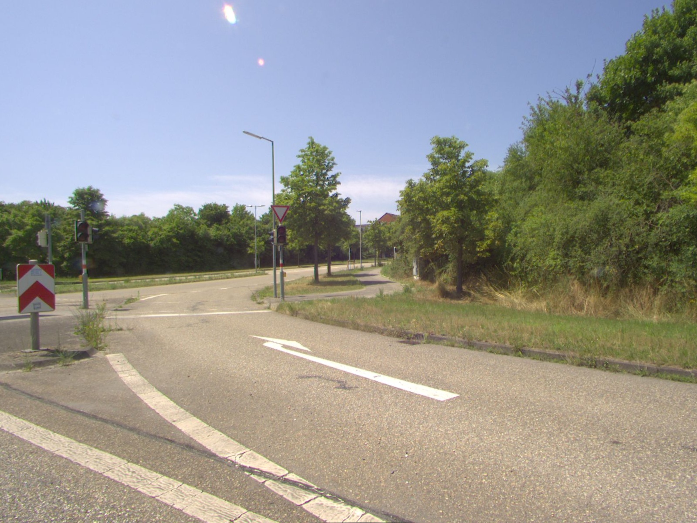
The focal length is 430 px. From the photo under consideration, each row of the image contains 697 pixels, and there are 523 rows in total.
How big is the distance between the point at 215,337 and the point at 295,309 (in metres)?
4.72

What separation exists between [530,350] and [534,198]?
15.4 meters

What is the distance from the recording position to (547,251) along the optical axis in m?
14.6

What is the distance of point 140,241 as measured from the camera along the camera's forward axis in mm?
58717

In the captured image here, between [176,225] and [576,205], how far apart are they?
204 ft

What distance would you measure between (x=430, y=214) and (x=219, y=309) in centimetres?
941

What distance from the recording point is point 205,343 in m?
8.45

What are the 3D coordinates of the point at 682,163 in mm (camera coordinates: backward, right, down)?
(-12245, 9793, -2760)

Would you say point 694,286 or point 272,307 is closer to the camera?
point 694,286

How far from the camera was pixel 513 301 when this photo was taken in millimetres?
14568

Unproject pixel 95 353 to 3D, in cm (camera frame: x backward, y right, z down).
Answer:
(-744, -432, 151)

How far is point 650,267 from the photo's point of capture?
11761mm

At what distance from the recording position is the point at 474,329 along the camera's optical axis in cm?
891

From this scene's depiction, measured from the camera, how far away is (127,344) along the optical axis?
8378mm

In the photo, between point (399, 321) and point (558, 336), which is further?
point (399, 321)

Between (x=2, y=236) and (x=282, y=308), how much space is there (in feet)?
162

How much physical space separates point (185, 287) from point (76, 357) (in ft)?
76.0

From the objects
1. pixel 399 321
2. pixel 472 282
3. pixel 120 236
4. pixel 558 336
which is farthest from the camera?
pixel 120 236

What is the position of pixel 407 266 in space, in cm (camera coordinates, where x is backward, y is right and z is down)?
(-2987, 412, 30)

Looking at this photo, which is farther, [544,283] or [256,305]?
[256,305]

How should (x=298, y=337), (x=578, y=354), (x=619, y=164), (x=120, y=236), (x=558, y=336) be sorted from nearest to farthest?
(x=578, y=354) < (x=558, y=336) < (x=298, y=337) < (x=619, y=164) < (x=120, y=236)

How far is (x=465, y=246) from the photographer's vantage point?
1664cm

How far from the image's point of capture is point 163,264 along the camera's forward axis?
6316 cm
